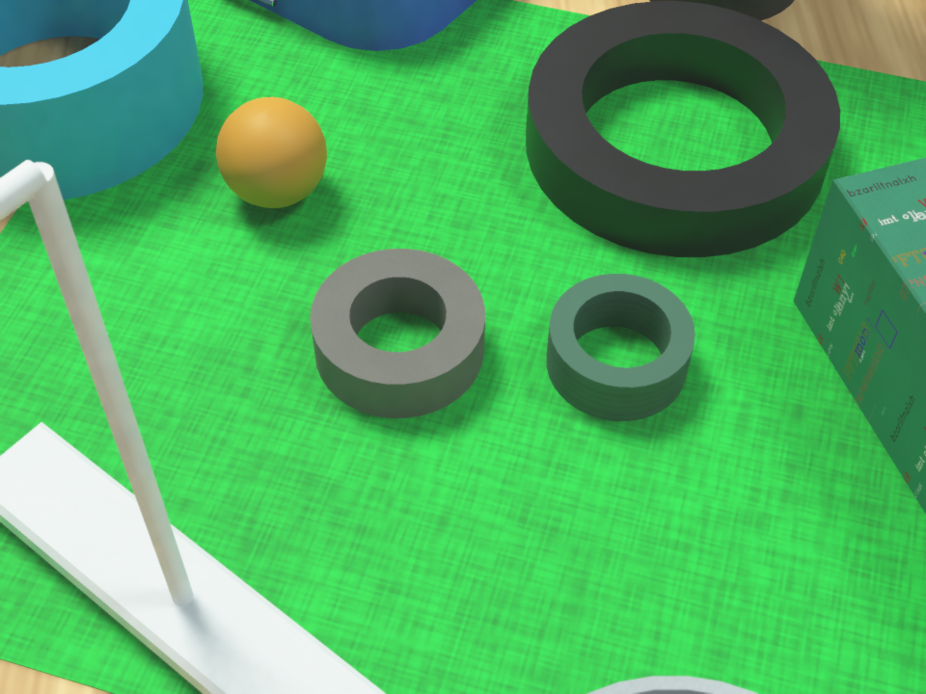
**open gripper how much for the ball at pixel (x=271, y=152)?
[a] 12.0 cm
[b] 6.8 cm
[c] 21.2 cm
[d] 3.9 cm**
[d] 3.9 cm

**How wide does the hand have to open to take the roll of tape at pixel (x=630, y=312)?
[a] 2.5 cm
[b] 0.7 cm
[c] 1.4 cm
[d] 4.6 cm**
[d] 4.6 cm

**Estimate the camera's range to the ball at pixel (x=271, y=152).
[a] 45.8 cm
[b] 23.6 cm**
[a] 45.8 cm

**depth from camera for the roll of tape at pixel (x=630, y=312)
[a] 92.8 cm
[b] 44.9 cm**
[b] 44.9 cm

